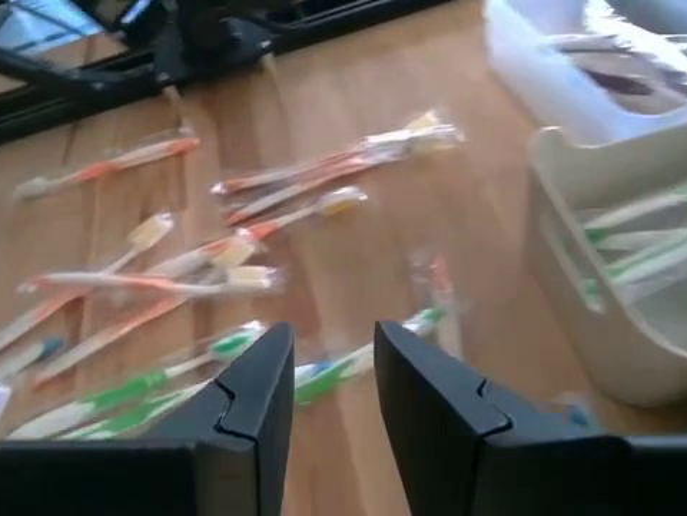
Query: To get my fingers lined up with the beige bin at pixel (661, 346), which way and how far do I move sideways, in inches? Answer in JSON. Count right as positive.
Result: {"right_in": 5.0}
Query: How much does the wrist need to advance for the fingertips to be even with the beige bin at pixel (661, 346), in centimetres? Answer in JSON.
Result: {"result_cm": 5.7}
